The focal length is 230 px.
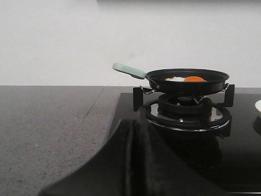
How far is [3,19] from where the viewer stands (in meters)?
0.705

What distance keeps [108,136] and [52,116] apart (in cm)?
17.2

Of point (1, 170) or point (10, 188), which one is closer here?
point (10, 188)

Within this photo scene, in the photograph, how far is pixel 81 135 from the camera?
404 millimetres

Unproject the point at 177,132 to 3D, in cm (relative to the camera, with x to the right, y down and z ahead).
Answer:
(8.2, 6.0, 39.9)

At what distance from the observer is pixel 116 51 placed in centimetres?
72.2

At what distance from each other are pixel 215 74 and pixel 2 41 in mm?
648

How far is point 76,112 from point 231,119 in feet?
1.092

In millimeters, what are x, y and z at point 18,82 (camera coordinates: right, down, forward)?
(-370, -52, 769)

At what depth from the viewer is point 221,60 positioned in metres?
0.718

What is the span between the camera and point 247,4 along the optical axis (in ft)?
2.170

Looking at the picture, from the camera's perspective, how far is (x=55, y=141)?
0.387 m

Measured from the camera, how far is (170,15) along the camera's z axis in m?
0.680

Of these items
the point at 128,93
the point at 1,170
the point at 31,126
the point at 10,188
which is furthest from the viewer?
the point at 128,93

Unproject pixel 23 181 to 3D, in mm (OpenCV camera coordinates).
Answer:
(-130, 101, 289)

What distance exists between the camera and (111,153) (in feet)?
0.279

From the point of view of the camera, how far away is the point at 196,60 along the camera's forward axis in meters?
0.721

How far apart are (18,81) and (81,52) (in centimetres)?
23.6

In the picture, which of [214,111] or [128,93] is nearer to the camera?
[214,111]

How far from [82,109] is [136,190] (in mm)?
472

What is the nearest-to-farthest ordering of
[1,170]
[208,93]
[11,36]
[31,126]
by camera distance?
[1,170], [208,93], [31,126], [11,36]

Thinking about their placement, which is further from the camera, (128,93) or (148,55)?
(148,55)

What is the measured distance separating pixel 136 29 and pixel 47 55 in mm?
298
